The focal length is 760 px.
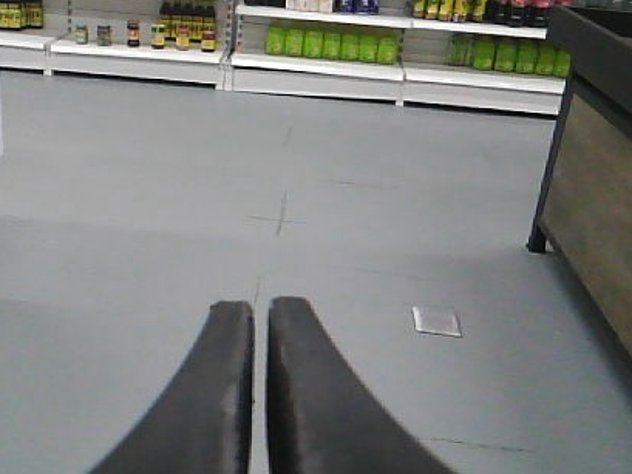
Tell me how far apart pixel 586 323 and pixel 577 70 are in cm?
65.8

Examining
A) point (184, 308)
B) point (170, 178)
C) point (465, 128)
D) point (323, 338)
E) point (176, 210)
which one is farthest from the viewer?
point (465, 128)

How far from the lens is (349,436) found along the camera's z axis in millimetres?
82

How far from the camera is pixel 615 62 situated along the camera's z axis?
174.1cm

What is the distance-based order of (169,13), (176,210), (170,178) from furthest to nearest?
1. (169,13)
2. (170,178)
3. (176,210)

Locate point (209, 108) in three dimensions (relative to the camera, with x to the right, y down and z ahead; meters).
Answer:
(-0.501, -0.603, 3.546)

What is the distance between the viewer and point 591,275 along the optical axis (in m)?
1.993

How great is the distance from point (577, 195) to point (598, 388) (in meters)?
0.532

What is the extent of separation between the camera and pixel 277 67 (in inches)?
150.38

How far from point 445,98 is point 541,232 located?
1.577 metres

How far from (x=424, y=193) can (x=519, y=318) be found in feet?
2.751

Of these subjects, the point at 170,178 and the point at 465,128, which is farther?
the point at 465,128

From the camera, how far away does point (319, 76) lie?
12.569ft

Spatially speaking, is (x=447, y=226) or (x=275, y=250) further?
(x=447, y=226)

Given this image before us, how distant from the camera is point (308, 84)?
12.629ft

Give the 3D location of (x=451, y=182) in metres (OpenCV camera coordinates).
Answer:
(0.512, -0.207, 2.951)

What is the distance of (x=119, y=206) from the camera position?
8.063ft

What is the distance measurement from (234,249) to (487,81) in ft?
6.986

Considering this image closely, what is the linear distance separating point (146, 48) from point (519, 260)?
2.344m

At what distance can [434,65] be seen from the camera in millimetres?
4075

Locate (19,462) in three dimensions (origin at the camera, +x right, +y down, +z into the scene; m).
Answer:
(-0.542, 0.411, 1.415)

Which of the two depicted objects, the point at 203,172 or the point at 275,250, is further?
the point at 203,172

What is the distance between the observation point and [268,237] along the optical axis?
236.4 centimetres
